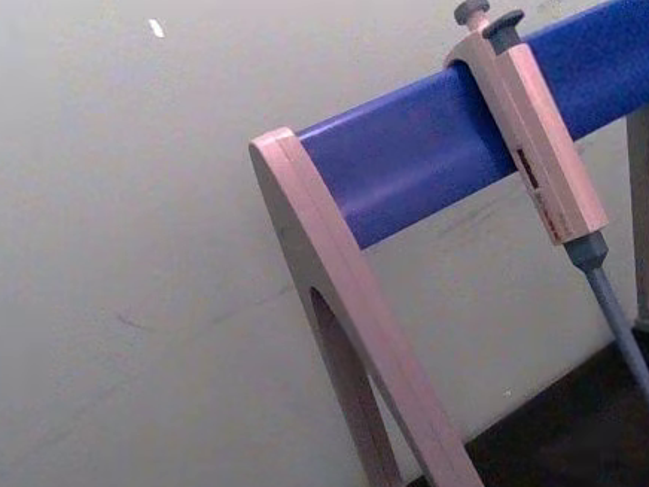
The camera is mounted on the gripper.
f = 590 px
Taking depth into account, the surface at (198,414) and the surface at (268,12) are 259 mm apart.
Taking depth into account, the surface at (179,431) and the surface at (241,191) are 164 mm apart.
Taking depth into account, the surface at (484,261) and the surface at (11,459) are 339 mm apart.
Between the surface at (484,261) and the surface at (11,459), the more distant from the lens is the surface at (484,261).
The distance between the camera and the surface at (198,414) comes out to 388 mm.
